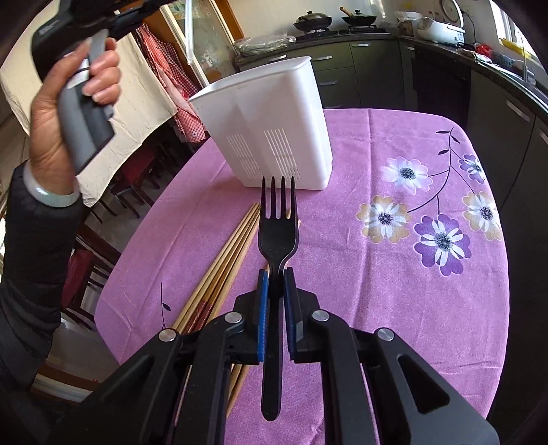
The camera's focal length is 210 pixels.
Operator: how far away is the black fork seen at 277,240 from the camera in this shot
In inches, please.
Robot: 5.3 in.
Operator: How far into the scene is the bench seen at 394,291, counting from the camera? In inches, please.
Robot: 6.4 in.
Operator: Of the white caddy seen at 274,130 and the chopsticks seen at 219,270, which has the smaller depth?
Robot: The white caddy.
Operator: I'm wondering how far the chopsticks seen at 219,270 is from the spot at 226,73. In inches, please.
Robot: 60.1 in.
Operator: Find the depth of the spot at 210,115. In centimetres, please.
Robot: 21.4 cm.
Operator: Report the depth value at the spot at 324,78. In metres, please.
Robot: 1.316 m.
